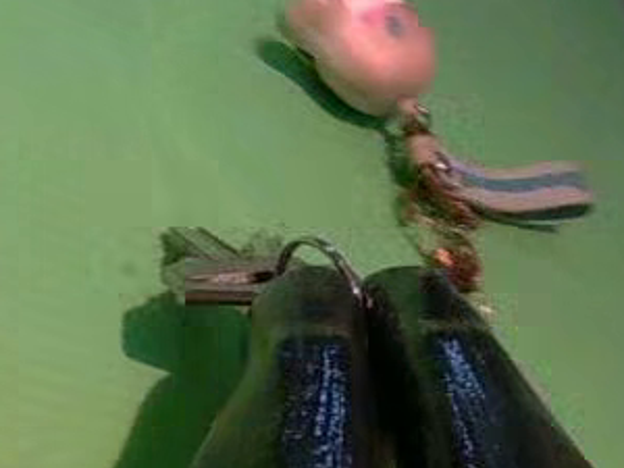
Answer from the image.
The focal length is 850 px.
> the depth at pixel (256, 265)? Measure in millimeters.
128 millimeters or so.
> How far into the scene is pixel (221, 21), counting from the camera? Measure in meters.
It's 0.171 meters away.
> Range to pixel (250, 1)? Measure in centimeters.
Roughly 18.2 centimeters from the viewpoint.
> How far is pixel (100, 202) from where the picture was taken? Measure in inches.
It's roughly 5.0 inches from the lens.
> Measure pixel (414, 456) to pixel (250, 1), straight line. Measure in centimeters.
~13.3 centimeters
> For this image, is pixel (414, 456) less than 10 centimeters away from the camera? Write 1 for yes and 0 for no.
1
